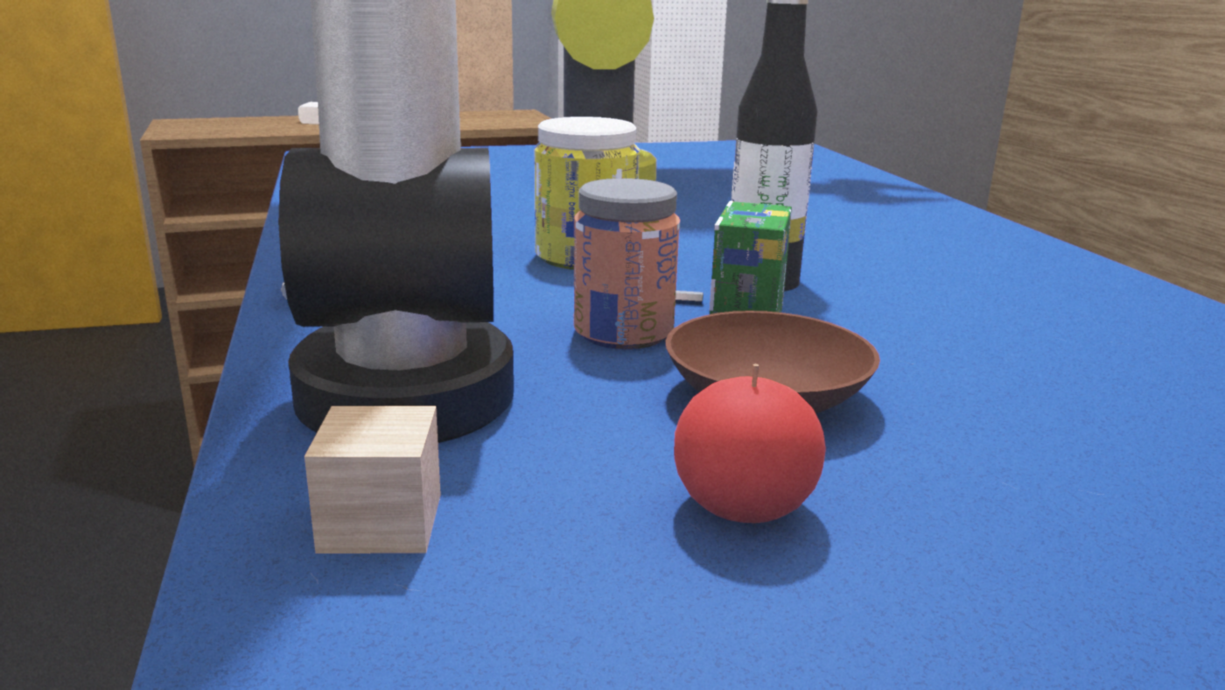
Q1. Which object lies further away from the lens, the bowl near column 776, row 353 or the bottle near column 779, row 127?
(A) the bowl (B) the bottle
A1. (B) the bottle

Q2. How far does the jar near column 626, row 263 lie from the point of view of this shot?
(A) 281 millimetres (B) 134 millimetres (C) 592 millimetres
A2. (C) 592 millimetres

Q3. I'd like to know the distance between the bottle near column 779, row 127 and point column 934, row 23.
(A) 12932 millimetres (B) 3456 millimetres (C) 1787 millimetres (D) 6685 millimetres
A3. (B) 3456 millimetres

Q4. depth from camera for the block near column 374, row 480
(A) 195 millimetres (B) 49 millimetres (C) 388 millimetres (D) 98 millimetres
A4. (C) 388 millimetres

